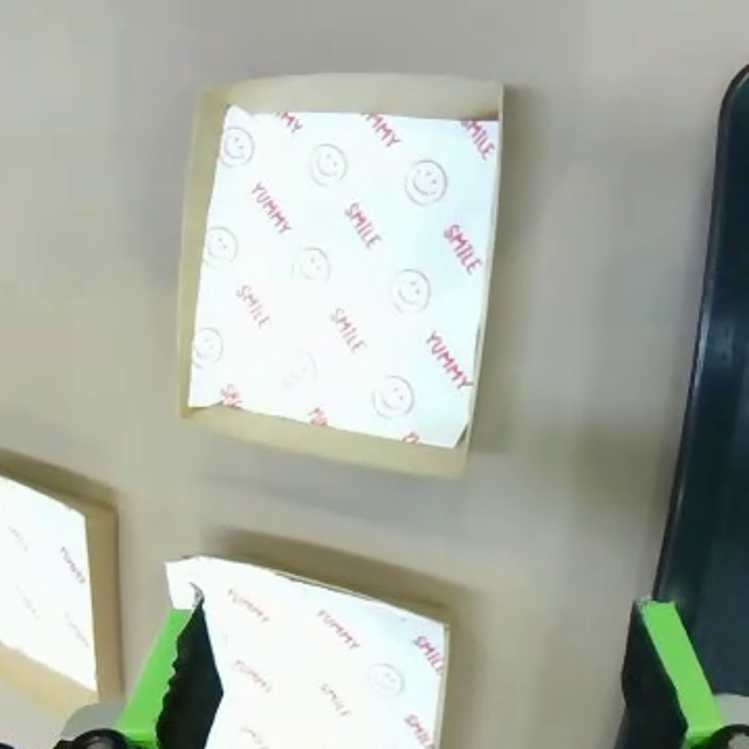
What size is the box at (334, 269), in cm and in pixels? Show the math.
True span ≈ 15.6 cm
Endpoints: (316, 454), (354, 76)
Span in the image = √((354 - 316)² + (454 - 76)²) = 380 px
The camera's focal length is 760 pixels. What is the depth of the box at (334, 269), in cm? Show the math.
Distance from the camera = focal length · true span / span in the image = 760 · 15.6 / 380 = 31.2 cm
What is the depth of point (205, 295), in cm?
32.3
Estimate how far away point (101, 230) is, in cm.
35.9
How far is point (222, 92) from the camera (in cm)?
29.7
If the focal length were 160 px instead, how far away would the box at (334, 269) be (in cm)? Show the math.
Distance from the camera = focal length · true span / span in the image = 160 · 15.6 / 380 = 6.6 cm
